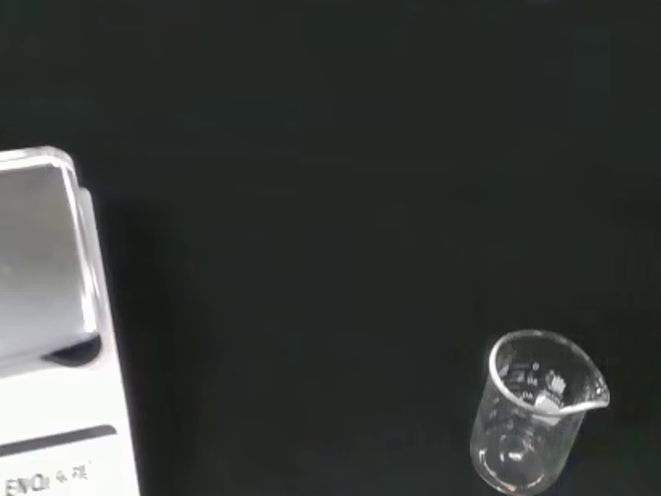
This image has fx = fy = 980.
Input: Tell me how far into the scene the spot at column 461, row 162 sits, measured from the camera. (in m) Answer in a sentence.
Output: The spot at column 461, row 162 appears at a camera distance of 0.73 m.
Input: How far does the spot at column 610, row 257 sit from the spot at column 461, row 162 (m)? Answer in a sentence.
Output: The estimated distance from the spot at column 610, row 257 to the spot at column 461, row 162 is 0.13 m.
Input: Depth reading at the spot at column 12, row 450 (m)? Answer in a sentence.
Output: The spot at column 12, row 450 sits 0.46 m from the camera.
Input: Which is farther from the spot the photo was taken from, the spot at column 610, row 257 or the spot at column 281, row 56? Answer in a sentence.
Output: Of the two, the spot at column 610, row 257 and the spot at column 281, row 56, the farther is the spot at column 281, row 56.
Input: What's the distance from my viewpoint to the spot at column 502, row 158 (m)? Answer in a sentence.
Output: The z-distance from the camera to the spot at column 502, row 158 is 0.74 m.
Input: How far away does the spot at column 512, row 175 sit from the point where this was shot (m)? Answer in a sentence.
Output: From the viewpoint of this photo, the spot at column 512, row 175 is 0.72 m away.
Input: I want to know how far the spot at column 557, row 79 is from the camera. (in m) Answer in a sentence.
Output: In this image, the depth of the spot at column 557, row 79 is roughly 0.82 m.
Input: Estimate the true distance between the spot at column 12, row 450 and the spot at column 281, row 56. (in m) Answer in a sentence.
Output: From the spot at column 12, row 450 to the spot at column 281, row 56 it is 0.44 m.
